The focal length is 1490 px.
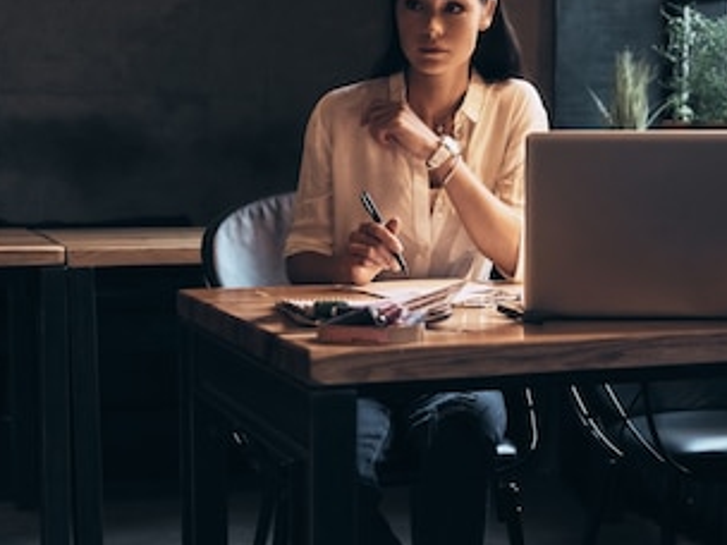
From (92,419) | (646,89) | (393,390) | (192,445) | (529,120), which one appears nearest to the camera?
(393,390)

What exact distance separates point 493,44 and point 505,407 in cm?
72

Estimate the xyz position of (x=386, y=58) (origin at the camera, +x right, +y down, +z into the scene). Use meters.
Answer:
(0.04, -0.42, 2.91)

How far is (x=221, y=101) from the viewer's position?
662 centimetres

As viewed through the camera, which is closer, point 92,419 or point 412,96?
point 412,96

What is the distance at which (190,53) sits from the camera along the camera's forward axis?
259 inches

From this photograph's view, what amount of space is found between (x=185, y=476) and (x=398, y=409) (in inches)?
15.0

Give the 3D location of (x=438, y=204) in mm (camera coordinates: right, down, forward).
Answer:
(143, -130, 2828)

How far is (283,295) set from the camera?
242 cm

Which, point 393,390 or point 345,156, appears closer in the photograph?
point 393,390

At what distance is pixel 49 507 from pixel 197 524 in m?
1.31

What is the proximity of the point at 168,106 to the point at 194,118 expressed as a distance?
0.12 m

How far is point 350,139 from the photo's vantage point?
2.81 m

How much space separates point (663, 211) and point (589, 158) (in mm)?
120

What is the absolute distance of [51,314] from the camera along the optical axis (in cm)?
358

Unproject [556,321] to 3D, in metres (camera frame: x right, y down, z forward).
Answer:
(0.26, 0.07, 2.00)

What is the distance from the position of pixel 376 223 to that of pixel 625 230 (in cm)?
62

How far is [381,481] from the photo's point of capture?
2511mm

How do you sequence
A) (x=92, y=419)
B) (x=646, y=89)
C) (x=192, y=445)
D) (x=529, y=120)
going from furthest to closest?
(x=646, y=89) > (x=92, y=419) > (x=529, y=120) > (x=192, y=445)

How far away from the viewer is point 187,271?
4.19 m

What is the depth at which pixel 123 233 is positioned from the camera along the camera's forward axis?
441 centimetres

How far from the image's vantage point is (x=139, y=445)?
4.43 metres
